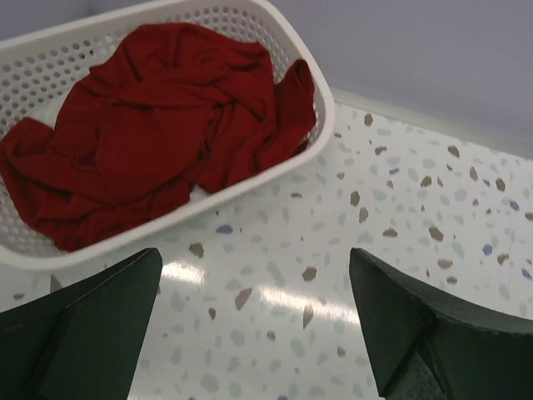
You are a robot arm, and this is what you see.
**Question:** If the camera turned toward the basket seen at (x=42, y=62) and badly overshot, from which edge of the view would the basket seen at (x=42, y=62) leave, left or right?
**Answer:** right

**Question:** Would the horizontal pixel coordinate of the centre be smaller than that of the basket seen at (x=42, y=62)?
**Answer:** no

